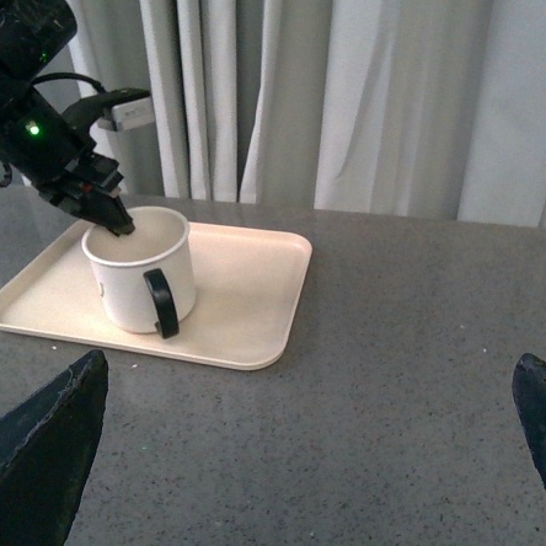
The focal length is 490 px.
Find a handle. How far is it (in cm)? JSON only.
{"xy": [167, 325], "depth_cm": 42.8}
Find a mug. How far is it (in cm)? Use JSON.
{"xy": [143, 272], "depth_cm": 41.3}
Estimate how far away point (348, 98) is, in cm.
56.9
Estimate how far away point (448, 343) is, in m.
0.453
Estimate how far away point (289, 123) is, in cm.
63.6
